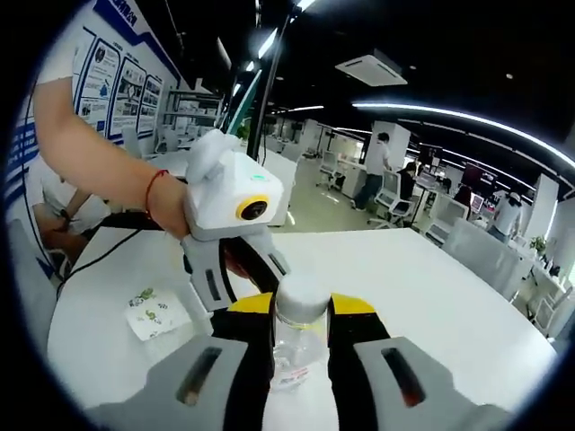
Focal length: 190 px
**Question:** The spot at [342, 244] is it farther from camera than the crinkled printed packet near [156, 313]? Reply YES or NO.
**Answer:** YES

**Question:** Looking from the camera, how much further away is the spot at [197, 95] than the spot at [407, 180]? Answer in metres.
**Answer:** About 1.23 metres

**Question:** From the camera, how far is the spot at [358, 136]? Answer in metres.
**Answer:** About 5.20 metres

**Question:** Tell me the distance from the viewpoint to the spot at [455, 185]. Answer in metres.
**Answer:** About 4.06 metres

**Question:** Quick one: depth of the spot at [393, 206]? Answer in metres.
**Answer:** About 2.44 metres

**Question:** What depth does the camera see the spot at [378, 76] at? Answer in metres.
**Answer:** About 2.44 metres

**Question:** distance the crinkled printed packet near [156, 313] and the spot at [197, 95]
Answer in metres.
**Answer:** About 5.25 metres

